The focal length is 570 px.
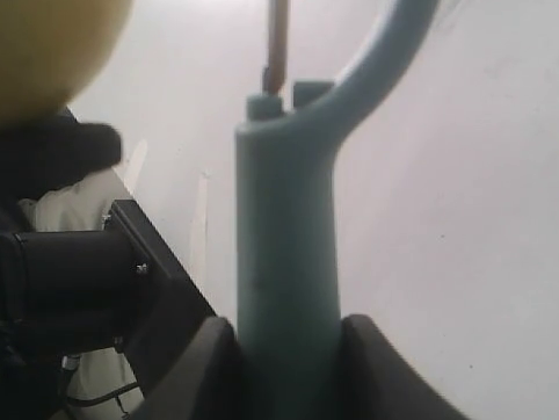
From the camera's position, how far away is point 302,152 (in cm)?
11.1

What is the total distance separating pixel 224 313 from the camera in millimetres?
389

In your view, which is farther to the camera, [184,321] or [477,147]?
[184,321]

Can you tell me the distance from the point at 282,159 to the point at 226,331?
36 mm

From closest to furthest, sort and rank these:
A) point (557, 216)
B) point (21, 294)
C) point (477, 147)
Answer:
point (557, 216), point (477, 147), point (21, 294)

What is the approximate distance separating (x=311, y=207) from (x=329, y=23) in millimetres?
232

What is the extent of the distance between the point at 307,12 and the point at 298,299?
25.9cm

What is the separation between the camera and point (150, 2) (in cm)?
47.2

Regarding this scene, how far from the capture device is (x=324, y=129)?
112 mm

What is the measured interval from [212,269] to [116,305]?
0.309 ft

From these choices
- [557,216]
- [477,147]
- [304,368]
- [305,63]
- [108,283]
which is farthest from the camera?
[108,283]

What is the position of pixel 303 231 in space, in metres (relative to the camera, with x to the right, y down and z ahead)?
(0.005, 0.004, 0.111)

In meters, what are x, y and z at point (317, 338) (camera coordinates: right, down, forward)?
(0.007, 0.025, 0.110)

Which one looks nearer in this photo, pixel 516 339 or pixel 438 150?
pixel 516 339

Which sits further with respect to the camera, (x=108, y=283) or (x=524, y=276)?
(x=108, y=283)

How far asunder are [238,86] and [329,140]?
0.912ft

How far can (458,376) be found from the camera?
0.252 m

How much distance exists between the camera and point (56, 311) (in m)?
0.409

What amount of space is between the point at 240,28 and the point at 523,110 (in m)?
0.207

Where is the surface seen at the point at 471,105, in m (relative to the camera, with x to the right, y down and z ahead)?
(0.084, -0.046, 0.253)

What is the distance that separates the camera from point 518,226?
9.26 inches

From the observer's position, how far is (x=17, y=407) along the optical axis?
2.859 feet

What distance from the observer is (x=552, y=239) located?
0.739ft
